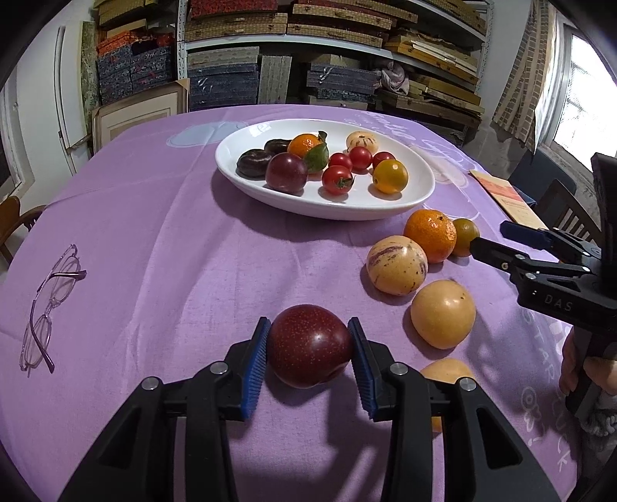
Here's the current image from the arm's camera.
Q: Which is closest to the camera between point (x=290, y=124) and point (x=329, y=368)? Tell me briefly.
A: That's point (x=329, y=368).
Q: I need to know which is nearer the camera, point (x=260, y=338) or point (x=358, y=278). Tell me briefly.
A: Point (x=260, y=338) sits closer.
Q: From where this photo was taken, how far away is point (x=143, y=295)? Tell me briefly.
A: About 5.7 inches from the camera.
